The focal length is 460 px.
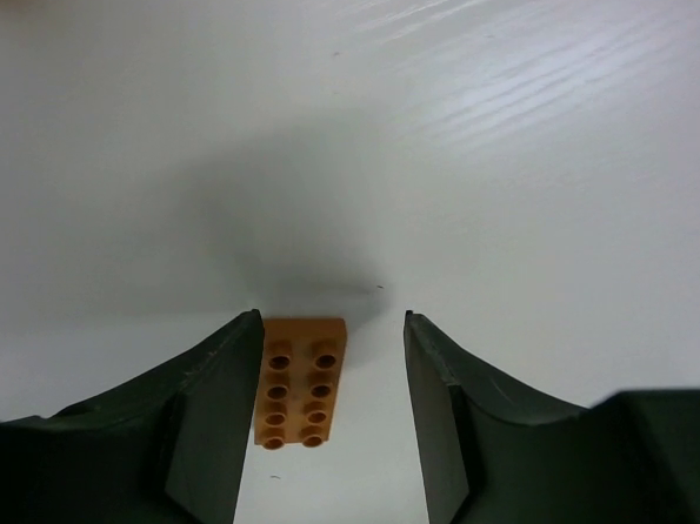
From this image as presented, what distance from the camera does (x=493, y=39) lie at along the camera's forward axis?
0.12 meters

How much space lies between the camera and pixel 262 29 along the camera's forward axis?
0.11 meters

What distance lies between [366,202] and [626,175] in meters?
0.08

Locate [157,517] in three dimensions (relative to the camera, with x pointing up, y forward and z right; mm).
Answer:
(-41, 74, -31)

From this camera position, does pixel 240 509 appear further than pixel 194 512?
Yes

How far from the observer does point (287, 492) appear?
0.756 ft

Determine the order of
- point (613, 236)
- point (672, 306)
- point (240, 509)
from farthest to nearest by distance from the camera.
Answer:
point (240, 509) → point (672, 306) → point (613, 236)

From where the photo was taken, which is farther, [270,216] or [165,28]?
[270,216]

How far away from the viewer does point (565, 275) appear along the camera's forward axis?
0.550 ft

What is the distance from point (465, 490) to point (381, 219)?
8.5 cm

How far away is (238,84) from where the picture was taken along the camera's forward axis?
0.11 meters

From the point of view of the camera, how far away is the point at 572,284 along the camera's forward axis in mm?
171

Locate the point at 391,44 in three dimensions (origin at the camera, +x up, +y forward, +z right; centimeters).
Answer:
(5.3, 11.3, 1.0)

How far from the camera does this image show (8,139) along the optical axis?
0.371 feet

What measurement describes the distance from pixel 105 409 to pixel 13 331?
101mm

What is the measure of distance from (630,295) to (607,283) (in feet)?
0.05

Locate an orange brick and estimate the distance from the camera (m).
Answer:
(304, 382), 0.168 m

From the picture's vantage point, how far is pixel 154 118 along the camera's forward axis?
115 mm
